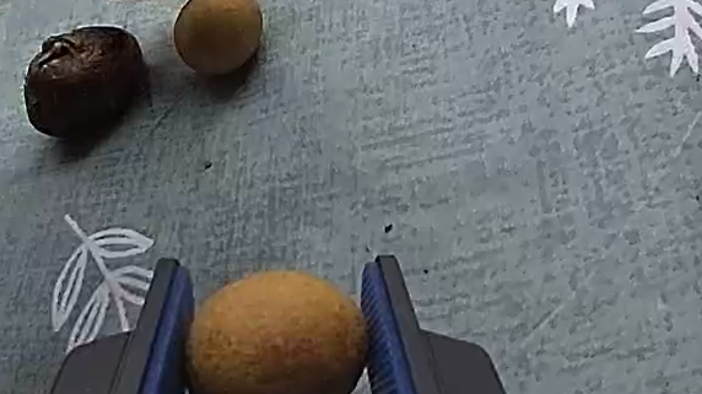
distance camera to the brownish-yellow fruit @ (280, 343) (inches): 4
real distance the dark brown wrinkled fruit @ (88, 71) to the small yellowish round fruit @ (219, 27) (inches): 2
